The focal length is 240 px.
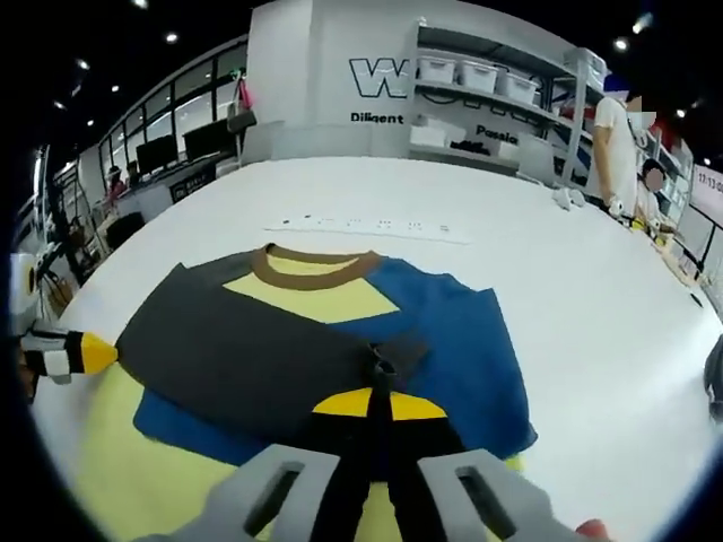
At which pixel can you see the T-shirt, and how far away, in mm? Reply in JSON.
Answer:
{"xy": [339, 339], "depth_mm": 165}

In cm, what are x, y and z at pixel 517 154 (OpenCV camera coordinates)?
(121.9, -109.3, 153.9)

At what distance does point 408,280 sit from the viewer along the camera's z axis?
22.4 cm

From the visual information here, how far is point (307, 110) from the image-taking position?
5.881 feet

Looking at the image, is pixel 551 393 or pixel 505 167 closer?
pixel 551 393

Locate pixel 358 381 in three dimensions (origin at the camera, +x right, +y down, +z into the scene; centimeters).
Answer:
(-0.9, 5.8, 13.3)

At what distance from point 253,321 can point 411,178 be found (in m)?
0.51

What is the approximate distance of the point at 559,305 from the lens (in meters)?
0.20

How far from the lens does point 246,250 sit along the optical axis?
0.27 metres

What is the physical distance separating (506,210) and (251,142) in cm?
225.3

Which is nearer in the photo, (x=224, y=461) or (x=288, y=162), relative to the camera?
(x=224, y=461)

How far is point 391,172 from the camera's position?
60.0 centimetres

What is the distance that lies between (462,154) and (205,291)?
1.94m

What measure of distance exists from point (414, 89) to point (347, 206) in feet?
5.35

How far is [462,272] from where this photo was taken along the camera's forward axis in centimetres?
24.4

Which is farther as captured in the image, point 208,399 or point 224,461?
point 208,399

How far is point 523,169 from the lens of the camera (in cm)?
141.6

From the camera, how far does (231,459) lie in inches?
3.56
